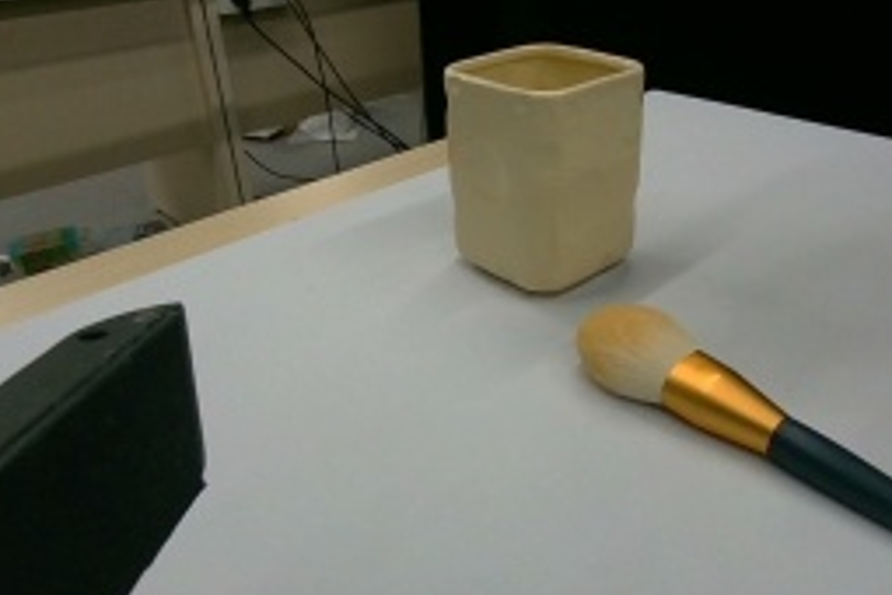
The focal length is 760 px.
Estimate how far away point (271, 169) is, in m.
1.808
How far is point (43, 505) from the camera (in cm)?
6.0
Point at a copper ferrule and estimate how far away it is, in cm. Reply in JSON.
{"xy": [711, 397], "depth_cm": 29.8}
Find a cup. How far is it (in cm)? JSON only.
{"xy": [540, 96], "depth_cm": 34.5}
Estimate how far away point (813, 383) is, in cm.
33.2
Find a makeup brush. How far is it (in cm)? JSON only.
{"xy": [648, 365], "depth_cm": 31.1}
